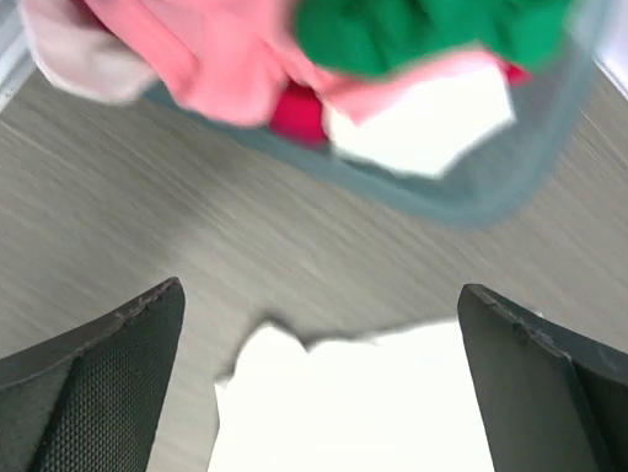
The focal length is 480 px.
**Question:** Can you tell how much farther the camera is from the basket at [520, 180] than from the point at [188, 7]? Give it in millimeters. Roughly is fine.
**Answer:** 180 mm.

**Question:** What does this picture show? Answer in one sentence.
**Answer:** A two-fingered gripper is over a white cloth-like item on a grey-brown surface, with a greyish container of pink, red, green and white fabric items beyond it.

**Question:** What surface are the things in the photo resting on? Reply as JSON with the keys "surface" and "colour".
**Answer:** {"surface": "flat surface with a wood-like grain", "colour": "grey-brown"}

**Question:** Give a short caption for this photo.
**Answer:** Gripper above white cloth near a container of fabrics

